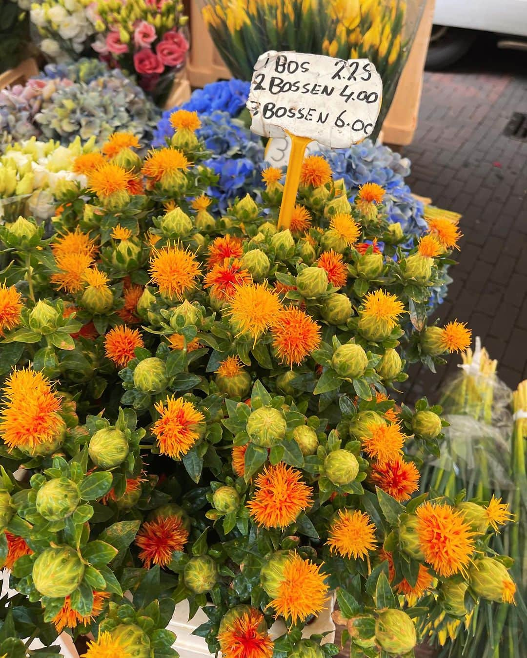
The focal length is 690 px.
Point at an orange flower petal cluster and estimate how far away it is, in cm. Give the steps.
Position in the image: (279, 497)
Endpoints: (260, 525), (296, 469)
Span in pixels = √((296 - 260)² + (525 - 469)²) = 67 px
Real span ≈ 4.0 cm
Distance = focal length × real span / span in pixels = 690 × 4.0 / 67 = 41.2 cm
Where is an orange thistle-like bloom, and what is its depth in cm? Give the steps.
Position in the image: (444, 538)
Endpoints: (427, 501), (464, 574)
Span in pixels = √((464 - 427)² + (574 - 501)²) = 82 px
Real span ≈ 4.8 cm
Distance = focal length × real span / span in pixels = 690 × 4.8 / 82 = 40.4 cm
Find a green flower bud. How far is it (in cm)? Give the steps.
Position in the image: (58, 571)
Endpoints: (39, 591), (76, 551)
Span in pixels = √((76 - 39)² + (591 - 551)²) = 54 px
Real span ≈ 3.0 cm
Distance = focal length × real span / span in pixels = 690 × 3.0 / 54 = 38.3 cm
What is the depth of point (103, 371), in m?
0.52
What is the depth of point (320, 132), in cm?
54.3
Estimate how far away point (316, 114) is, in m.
0.54
